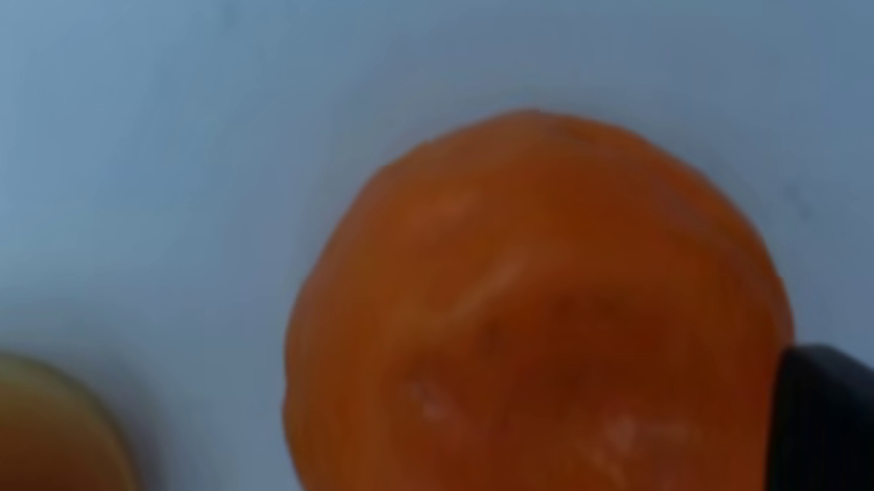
Q1. Where is the orange fruit @ (x=542, y=329) relative to my fingertips, in my own frame, in centimeters? Reply in plain English.
A1. 2.3 cm right, 0.4 cm up and 1.1 cm forward.

Q2. You're looking through the wrist camera. How would you move to aim straight at the red-yellow peach-like fruit @ (x=6, y=453), in centimeters? Reply in plain English.
A2. 5.1 cm left and 3.0 cm down.

Q3. how far away is the red-yellow peach-like fruit @ (x=6, y=453) from the camera in this shot
Answer in centimeters. Reply in plain English.
A3. It's 16.0 cm away.

